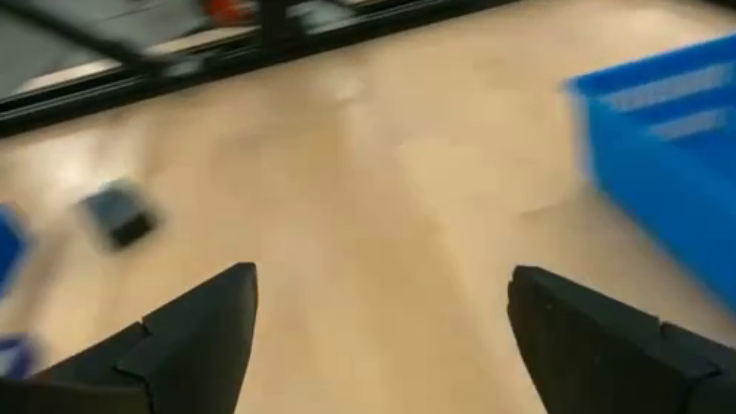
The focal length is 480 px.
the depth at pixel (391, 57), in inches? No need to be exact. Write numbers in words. Eighteen inches.
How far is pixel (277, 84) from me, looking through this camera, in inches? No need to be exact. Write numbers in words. Eighteen inches.
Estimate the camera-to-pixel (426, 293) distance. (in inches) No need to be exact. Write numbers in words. Nine inches.
